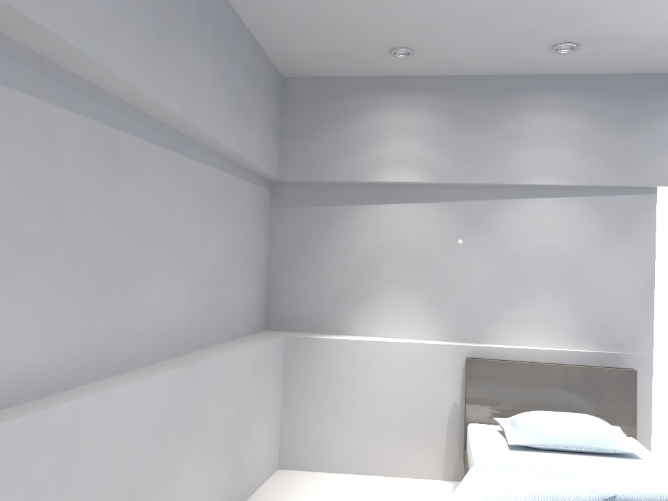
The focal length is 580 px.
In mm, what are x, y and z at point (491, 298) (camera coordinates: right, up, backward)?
(1083, -329, -3975)

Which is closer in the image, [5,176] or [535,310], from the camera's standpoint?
[5,176]

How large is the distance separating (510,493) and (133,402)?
1.48 metres

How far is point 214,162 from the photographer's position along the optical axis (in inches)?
127

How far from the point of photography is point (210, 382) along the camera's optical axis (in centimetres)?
286

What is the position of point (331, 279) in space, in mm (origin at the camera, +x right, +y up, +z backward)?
(-17, -210, -4190)

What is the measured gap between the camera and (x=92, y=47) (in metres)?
1.84

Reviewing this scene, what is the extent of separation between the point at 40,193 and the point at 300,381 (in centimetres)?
244

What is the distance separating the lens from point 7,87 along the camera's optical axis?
66.9 inches

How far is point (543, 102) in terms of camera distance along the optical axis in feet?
12.8

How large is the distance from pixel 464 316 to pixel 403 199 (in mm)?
919

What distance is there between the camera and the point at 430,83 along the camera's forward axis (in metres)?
4.04

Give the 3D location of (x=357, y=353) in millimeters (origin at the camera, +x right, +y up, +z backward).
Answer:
(156, -698, -3908)

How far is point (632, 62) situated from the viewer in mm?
3645

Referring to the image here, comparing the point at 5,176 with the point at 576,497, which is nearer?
the point at 5,176

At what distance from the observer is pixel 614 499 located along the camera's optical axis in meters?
2.15

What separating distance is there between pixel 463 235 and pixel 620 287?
1.07 m

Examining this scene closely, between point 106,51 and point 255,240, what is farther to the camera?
point 255,240

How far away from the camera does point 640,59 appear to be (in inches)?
142

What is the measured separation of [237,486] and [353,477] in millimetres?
914

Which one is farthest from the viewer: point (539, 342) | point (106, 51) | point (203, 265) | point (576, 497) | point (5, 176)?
point (539, 342)

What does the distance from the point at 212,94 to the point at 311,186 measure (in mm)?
1475

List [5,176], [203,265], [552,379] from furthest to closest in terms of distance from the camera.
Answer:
[552,379] → [203,265] → [5,176]
